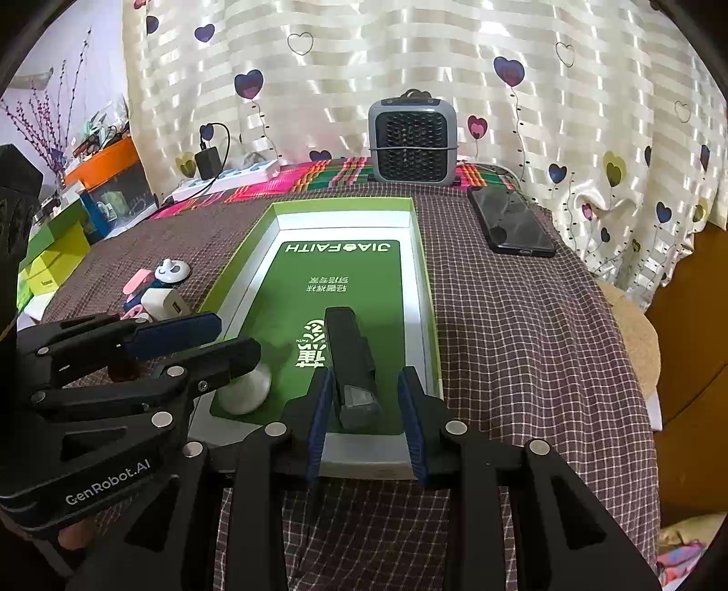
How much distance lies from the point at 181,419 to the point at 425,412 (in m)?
0.08

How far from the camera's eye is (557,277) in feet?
0.67

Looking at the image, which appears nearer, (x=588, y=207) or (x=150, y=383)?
(x=150, y=383)

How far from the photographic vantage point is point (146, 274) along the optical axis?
239 mm

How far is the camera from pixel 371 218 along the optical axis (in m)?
0.27

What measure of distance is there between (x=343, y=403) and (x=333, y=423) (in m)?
0.03

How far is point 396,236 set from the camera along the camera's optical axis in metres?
0.27

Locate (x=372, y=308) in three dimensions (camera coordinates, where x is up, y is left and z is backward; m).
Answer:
(-0.002, -0.007, -0.196)

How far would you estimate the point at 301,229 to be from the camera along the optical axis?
28.2 centimetres

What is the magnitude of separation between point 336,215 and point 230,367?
201mm

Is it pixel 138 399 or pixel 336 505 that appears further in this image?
pixel 336 505

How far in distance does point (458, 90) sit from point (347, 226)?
368 mm

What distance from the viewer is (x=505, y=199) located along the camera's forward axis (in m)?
0.30

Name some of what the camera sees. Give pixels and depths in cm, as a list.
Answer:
- black bar (351, 359): 13.5 cm
- tablecloth (523, 346): 15.7 cm
- heater (412, 139): 30.6 cm
- green box (426, 291): 16.5 cm

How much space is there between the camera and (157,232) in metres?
0.37

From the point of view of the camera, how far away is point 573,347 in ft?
0.49

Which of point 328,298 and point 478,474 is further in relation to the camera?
point 328,298

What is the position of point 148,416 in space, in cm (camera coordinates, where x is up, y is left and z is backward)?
(-3.3, 6.3, -5.9)
